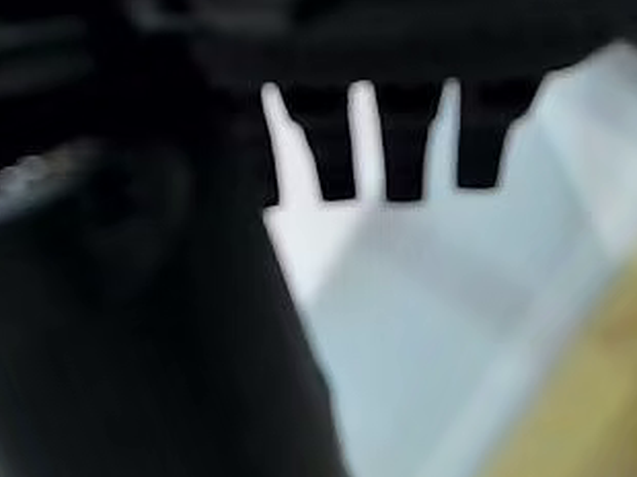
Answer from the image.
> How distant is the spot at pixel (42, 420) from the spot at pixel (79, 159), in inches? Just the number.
1.1
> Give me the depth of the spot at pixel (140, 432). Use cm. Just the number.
6.8
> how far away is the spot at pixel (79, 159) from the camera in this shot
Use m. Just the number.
0.057
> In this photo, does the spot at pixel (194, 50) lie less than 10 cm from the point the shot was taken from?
yes
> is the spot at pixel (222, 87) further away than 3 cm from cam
yes
